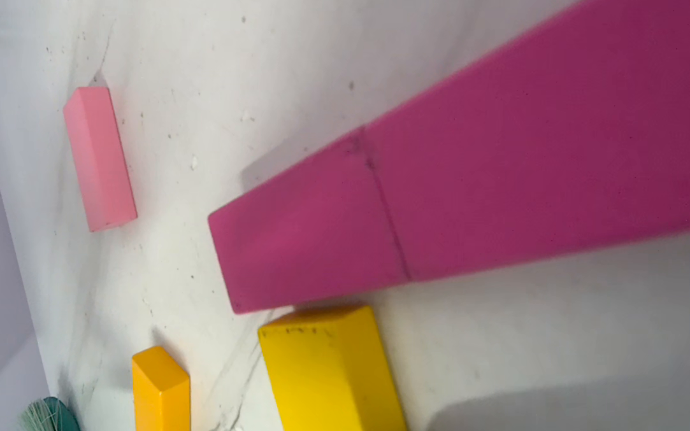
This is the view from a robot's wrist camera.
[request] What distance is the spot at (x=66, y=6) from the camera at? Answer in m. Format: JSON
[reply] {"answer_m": 0.204}
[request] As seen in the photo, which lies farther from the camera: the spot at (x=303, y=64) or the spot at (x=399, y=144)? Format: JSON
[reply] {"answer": "spot at (x=303, y=64)"}
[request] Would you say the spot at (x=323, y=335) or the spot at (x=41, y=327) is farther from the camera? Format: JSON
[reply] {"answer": "spot at (x=41, y=327)"}
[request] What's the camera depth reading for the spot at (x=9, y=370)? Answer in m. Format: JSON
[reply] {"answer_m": 0.437}
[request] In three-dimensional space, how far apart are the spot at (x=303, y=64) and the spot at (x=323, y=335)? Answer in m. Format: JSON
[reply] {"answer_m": 0.061}
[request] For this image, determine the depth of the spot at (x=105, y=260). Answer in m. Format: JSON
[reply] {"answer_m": 0.226}
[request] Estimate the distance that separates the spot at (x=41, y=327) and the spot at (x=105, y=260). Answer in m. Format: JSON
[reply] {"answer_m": 0.258}
